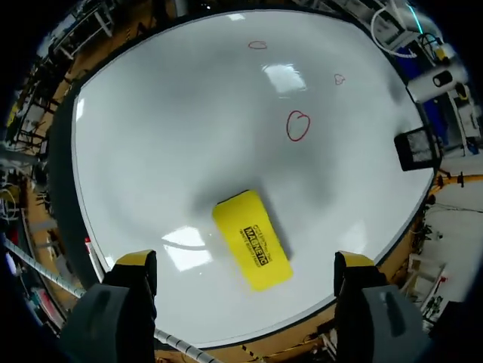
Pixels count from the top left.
- the yellow eraser located at <240, 217> real width: 4.7 cm
- distance from camera to the yellow eraser located at <240, 217>: 15.0 cm
